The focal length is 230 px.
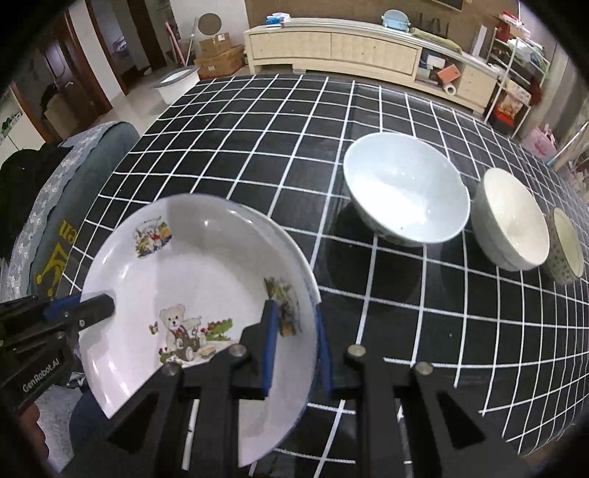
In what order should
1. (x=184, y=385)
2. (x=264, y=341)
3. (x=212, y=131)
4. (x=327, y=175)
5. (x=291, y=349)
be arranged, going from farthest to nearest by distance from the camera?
(x=212, y=131) → (x=327, y=175) → (x=291, y=349) → (x=264, y=341) → (x=184, y=385)

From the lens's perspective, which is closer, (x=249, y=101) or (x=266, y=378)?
(x=266, y=378)

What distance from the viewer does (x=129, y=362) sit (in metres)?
0.118

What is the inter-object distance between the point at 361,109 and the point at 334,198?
190mm

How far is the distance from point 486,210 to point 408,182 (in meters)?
0.082

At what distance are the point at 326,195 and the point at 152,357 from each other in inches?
8.20

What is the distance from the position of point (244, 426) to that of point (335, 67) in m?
1.670

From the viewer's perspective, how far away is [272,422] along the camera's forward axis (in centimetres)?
9.5

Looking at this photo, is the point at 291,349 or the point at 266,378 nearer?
the point at 266,378

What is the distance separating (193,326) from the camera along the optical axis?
0.131 m

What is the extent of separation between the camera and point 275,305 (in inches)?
4.44

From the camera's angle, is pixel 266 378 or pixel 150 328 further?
pixel 150 328

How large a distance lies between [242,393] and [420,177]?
220mm

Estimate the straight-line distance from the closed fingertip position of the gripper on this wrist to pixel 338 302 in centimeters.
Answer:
5.5

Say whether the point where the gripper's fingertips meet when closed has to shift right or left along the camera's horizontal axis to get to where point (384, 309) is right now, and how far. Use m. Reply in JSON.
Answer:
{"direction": "right", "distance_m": 0.071}

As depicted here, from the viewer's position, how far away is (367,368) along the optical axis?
6.6 cm

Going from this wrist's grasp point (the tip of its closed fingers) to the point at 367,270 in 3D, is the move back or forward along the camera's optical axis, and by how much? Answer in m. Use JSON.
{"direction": "forward", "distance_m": 0.053}

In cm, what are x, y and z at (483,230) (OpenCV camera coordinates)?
(17.3, -1.8, 15.3)

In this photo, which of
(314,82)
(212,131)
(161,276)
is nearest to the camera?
(161,276)

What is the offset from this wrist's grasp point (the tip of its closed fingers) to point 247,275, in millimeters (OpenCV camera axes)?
(-31, -21, 6)

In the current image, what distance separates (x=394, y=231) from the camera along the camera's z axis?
13.7cm

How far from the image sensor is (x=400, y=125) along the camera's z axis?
26.7 cm

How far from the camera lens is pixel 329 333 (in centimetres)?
9.0

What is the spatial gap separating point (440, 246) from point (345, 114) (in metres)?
0.224

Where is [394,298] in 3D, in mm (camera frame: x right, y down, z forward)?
(82, 40, 171)

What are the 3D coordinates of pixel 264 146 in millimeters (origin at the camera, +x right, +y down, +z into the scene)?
(-37, -127, 254)

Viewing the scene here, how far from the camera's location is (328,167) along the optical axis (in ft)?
0.765
